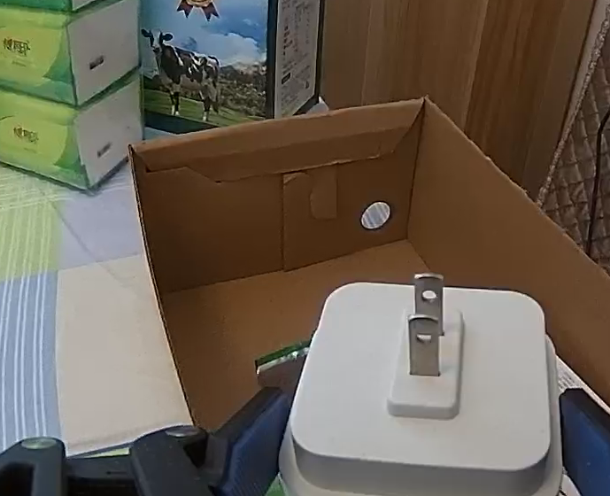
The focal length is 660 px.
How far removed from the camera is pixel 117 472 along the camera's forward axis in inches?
3.76

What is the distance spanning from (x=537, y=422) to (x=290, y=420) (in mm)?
51

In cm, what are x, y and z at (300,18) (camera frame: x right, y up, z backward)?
(-0.9, 21.9, -60.6)

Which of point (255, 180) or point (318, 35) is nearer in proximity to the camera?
point (255, 180)

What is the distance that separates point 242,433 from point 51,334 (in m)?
0.385

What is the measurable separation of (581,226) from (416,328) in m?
0.847

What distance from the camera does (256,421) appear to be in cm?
12.5

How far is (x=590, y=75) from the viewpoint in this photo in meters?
0.833

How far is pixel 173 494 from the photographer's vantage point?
0.273ft

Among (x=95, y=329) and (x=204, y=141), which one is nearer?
(x=204, y=141)

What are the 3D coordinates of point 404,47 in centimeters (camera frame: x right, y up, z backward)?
(12.3, 26.1, -82.3)

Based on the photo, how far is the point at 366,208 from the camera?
19.89 inches

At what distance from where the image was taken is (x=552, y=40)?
35.31 inches

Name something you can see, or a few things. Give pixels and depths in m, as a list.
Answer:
- open cardboard box (502,225): 0.396 m
- squat white charger (427,375): 0.133 m

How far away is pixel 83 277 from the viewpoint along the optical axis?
0.505 meters

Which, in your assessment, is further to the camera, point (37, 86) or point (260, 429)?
point (37, 86)

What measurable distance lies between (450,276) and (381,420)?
0.365 meters

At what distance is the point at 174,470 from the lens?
0.090 meters
